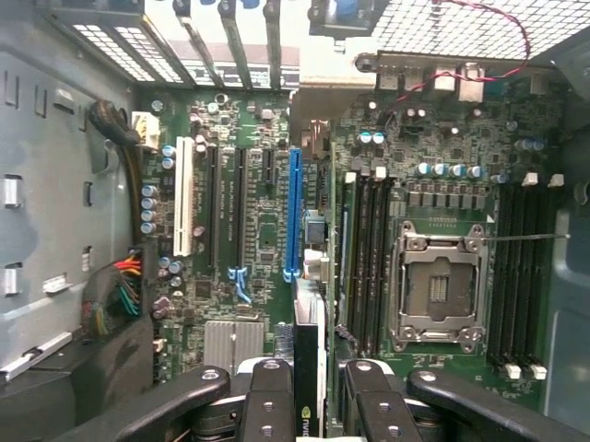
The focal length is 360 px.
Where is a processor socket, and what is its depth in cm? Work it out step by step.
Pixel: (439, 272)
Edges: (435, 342), (440, 236)
Size in pixels = sqrt((440 - 435)^2 + (342 - 236)^2) = 106 px
True size: about 8.3 cm
Depth = focal length * true size / size in pixels = 360 * 8.3 / 106 = 28.2 cm
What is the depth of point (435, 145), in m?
0.277
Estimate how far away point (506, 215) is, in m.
0.280
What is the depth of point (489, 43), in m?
0.217
